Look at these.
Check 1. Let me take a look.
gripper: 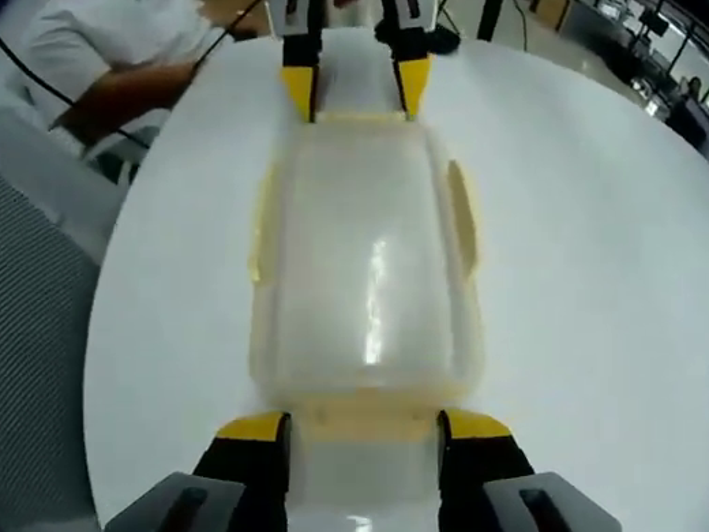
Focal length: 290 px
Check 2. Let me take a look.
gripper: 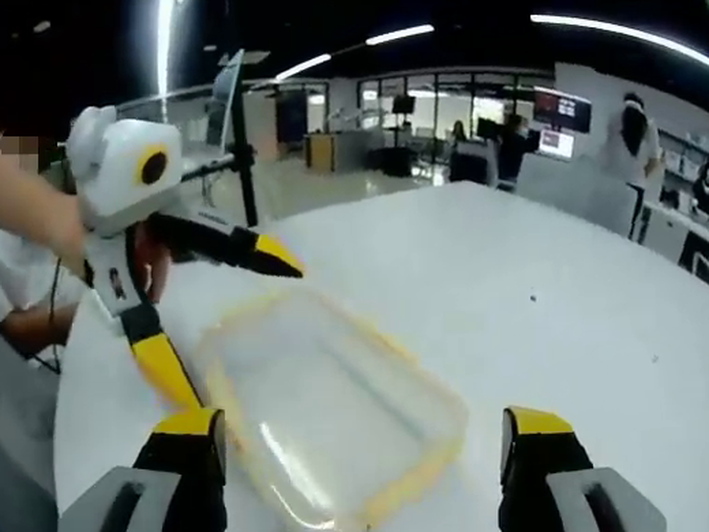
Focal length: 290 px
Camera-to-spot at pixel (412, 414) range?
About 0.208 m
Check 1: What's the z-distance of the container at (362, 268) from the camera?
About 0.145 m
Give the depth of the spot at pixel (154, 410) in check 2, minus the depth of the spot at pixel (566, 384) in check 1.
0.072 m
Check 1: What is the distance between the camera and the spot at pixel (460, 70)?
About 0.237 m
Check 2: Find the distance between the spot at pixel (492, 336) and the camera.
About 0.285 m
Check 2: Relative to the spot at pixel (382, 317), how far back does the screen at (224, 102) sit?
About 0.205 m
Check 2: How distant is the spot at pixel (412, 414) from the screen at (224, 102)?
About 0.679 m
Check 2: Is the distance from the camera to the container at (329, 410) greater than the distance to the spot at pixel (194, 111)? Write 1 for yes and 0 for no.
0
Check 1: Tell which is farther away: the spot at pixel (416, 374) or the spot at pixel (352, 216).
The spot at pixel (352, 216)
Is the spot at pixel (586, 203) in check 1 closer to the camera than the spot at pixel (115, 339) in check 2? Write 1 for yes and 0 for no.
1
